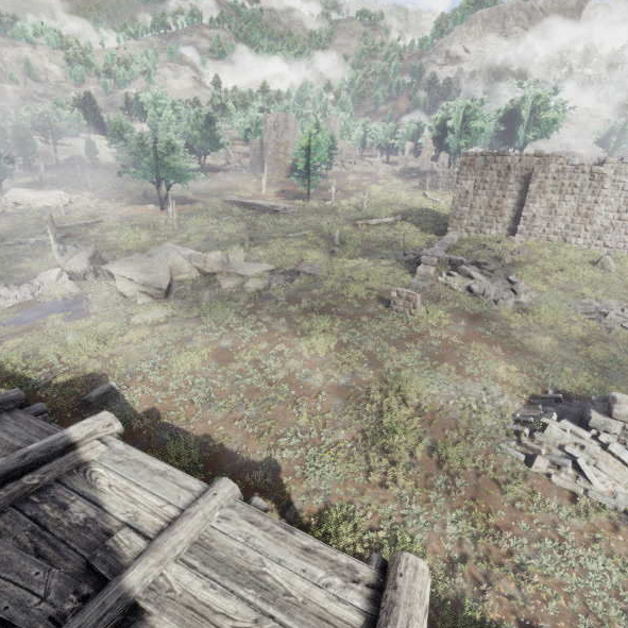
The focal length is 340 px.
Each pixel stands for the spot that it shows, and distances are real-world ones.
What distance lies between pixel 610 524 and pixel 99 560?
34.9ft

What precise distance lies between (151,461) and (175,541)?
141 centimetres

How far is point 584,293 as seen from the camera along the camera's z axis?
18.1 meters

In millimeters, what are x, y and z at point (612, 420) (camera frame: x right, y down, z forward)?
(8258, 2931, 9298)

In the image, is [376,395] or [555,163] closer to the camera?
[376,395]

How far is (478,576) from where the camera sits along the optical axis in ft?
23.7

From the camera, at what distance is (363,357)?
13.6 metres

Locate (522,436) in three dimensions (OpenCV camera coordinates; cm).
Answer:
(635, 372, 1030)

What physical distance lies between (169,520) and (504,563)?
7.52 meters

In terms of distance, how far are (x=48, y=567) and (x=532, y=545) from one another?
9.12 m

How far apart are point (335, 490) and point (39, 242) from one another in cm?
3559

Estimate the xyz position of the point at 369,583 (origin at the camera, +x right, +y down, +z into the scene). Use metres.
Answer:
(0.52, 2.55, 3.25)

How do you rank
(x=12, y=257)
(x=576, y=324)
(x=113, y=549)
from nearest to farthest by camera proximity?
1. (x=113, y=549)
2. (x=576, y=324)
3. (x=12, y=257)

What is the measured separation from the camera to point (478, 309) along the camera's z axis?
53.4 feet

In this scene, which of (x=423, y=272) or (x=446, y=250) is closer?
(x=423, y=272)

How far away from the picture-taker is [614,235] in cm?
2306

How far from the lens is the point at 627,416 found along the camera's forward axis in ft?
29.7

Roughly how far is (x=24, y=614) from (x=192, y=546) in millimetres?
1257

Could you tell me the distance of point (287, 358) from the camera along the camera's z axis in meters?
13.4

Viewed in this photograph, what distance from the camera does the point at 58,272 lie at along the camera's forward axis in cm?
2284

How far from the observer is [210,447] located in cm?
992

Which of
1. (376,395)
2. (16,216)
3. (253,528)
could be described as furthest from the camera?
(16,216)

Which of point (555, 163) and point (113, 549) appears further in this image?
point (555, 163)
